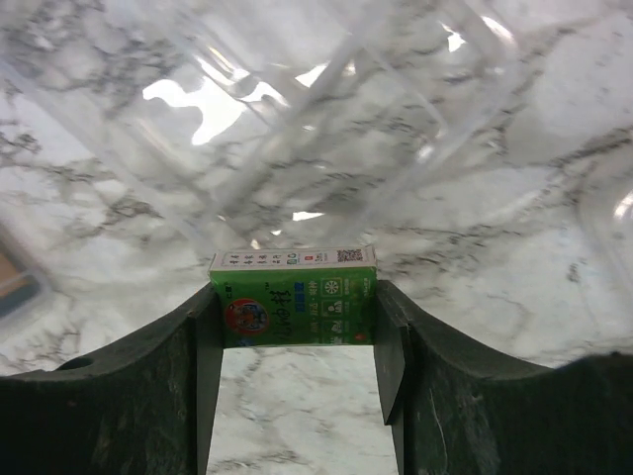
Query: Tell me the distance from the camera to pixel (163, 73). (in cm) Roughly is fine. Format: JSON
Result: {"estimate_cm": 19}
Query: Which is the more distant of pixel (485, 57) and pixel (376, 290)? Format: JSON
Result: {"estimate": "pixel (485, 57)"}
Query: Compute the depth of pixel (467, 292) in camera coordinates. (in cm) Roughly is fine. Format: JSON
Result: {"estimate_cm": 20}
Query: In the actual world, pixel (163, 73) is how far from pixel (467, 292)? (in cm) Roughly is fine. Format: JSON
Result: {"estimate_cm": 19}
Query: Depth reading at pixel (326, 405)? (in cm) Roughly is fine. Format: JSON
Result: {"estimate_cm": 25}
